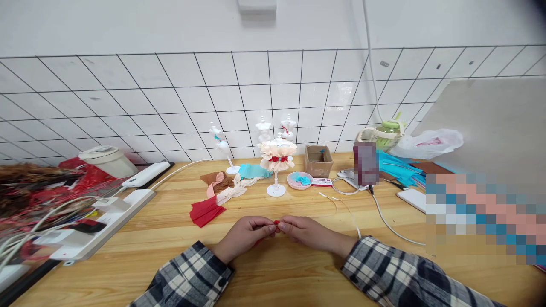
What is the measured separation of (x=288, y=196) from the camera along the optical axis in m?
0.424

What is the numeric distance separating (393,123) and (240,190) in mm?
624

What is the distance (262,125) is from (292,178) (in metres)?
0.271

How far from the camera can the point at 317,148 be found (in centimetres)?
56.8

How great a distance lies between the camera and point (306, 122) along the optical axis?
0.656 metres

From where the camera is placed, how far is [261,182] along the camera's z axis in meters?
0.484

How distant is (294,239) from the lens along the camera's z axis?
0.881 ft

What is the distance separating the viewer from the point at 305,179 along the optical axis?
1.556 feet

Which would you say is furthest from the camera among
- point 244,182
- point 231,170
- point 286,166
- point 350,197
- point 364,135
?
point 364,135

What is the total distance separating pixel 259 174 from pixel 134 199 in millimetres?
385

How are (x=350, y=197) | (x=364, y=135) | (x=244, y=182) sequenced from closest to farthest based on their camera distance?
1. (x=350, y=197)
2. (x=244, y=182)
3. (x=364, y=135)

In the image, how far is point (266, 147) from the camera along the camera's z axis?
11.71 inches

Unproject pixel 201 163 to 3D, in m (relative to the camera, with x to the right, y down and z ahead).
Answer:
(-0.352, 0.051, 0.619)

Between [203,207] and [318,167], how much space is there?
15.01 inches

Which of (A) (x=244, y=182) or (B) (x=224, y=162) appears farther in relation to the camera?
(B) (x=224, y=162)

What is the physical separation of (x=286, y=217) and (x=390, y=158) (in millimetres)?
519

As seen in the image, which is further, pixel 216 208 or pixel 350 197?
pixel 350 197

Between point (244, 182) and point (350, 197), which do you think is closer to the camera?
point (350, 197)

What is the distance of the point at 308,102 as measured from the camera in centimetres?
48.2

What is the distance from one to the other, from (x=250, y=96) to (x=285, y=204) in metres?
0.475

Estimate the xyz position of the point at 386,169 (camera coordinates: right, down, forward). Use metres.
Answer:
(0.412, 0.068, 0.503)

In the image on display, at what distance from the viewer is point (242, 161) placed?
25.17 inches

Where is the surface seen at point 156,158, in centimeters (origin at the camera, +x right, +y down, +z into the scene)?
(-55.7, 2.0, 61.3)
